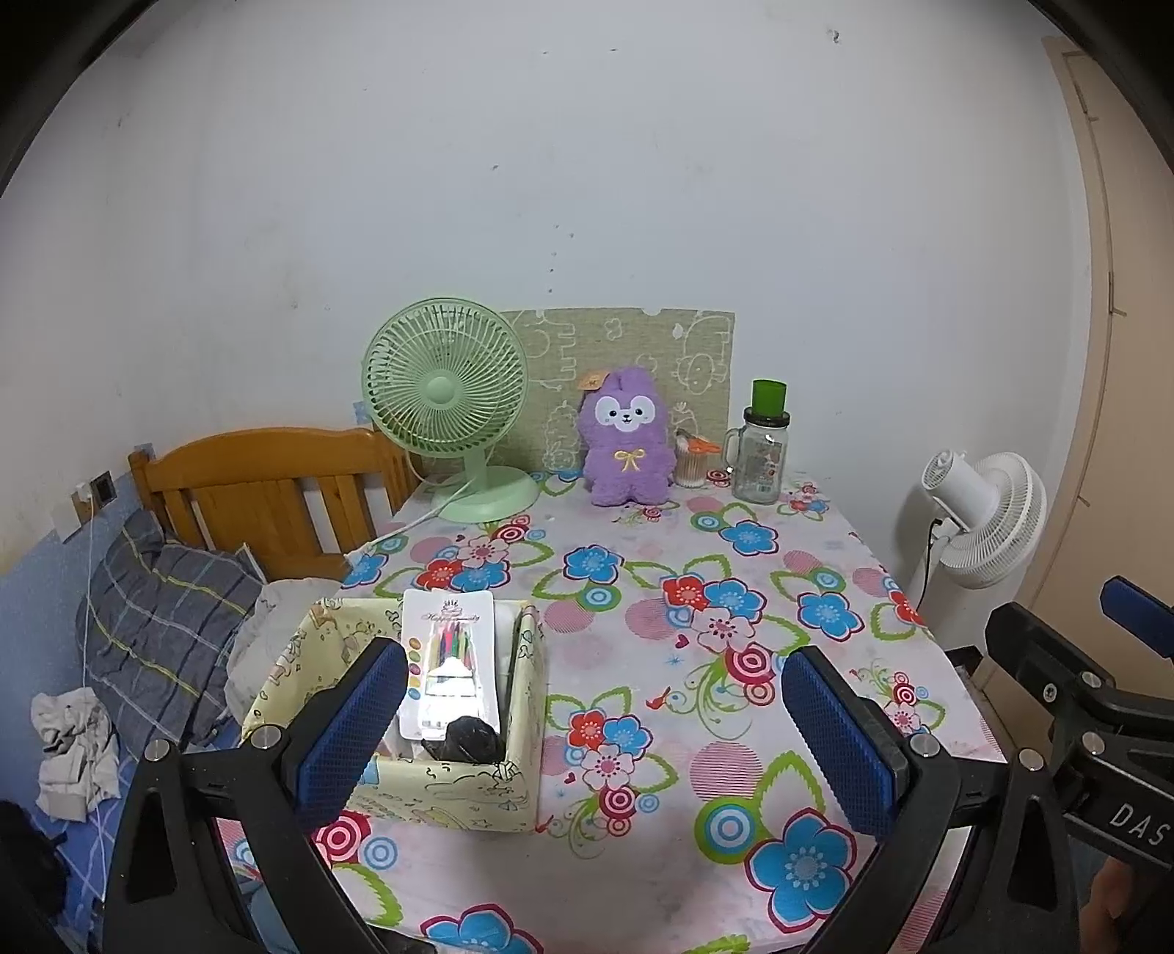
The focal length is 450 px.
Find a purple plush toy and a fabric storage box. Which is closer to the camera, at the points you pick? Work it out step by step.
Purple plush toy: at (621, 419), depth ≈ 66.7 cm
Fabric storage box: at (438, 793), depth ≈ 21.6 cm
Comparison: 21.6 < 66.7
Closer: fabric storage box
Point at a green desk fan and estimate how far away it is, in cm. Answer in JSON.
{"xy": [446, 376], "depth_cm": 50.5}
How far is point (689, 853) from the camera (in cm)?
24.0
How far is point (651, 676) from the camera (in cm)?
39.1
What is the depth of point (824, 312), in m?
0.658
